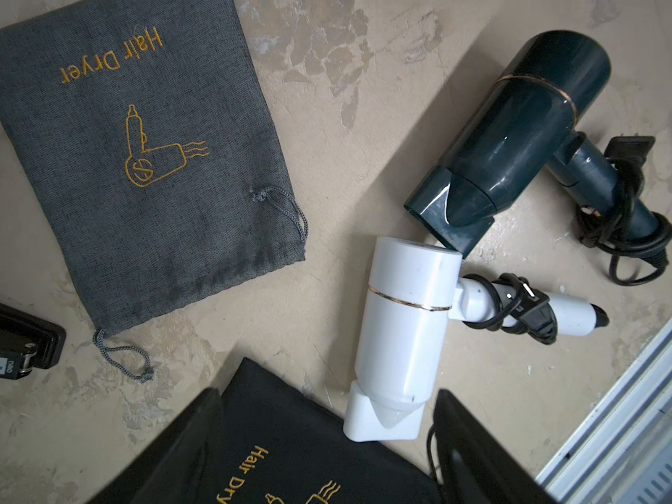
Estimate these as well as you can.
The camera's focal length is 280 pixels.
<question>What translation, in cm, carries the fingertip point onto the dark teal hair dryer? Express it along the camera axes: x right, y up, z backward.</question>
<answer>(13.6, 12.3, -10.5)</answer>
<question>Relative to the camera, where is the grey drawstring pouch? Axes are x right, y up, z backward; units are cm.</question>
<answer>(-16.9, 12.3, -23.2)</answer>
